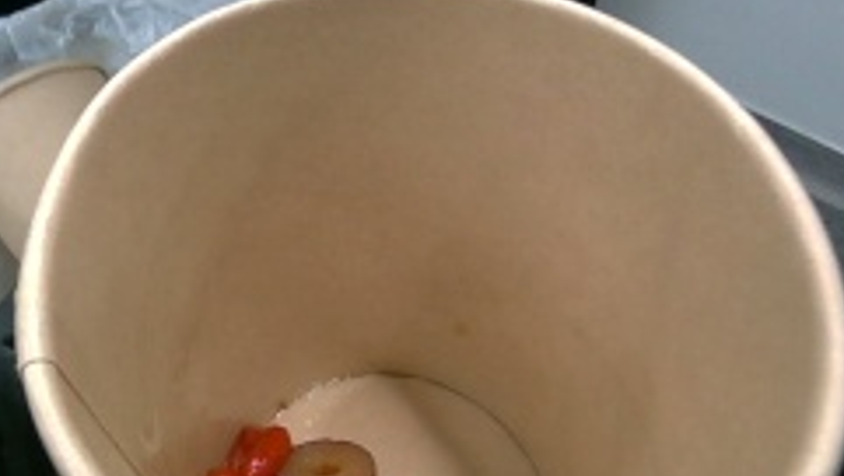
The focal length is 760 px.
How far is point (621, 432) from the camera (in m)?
0.106
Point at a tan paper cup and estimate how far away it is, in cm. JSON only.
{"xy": [407, 180], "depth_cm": 12.6}
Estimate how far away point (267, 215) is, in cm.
12.3
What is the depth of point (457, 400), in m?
0.165
